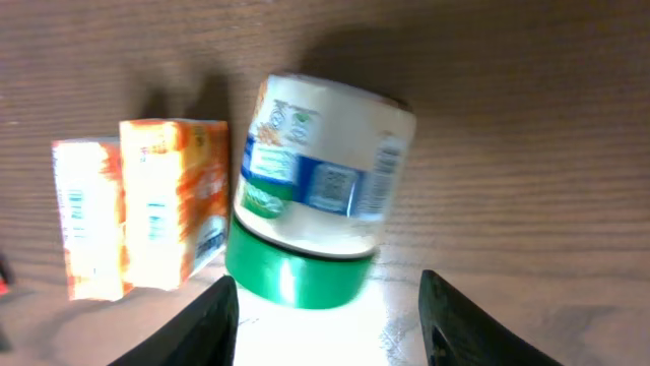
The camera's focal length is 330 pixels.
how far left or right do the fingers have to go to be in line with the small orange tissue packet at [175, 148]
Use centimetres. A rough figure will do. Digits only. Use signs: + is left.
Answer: 6
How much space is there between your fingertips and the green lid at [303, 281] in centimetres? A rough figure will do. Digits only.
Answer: 3
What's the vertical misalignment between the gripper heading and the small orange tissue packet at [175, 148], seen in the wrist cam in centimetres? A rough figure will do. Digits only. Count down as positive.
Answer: -3
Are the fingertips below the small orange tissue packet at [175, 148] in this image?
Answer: yes
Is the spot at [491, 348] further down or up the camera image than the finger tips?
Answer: down
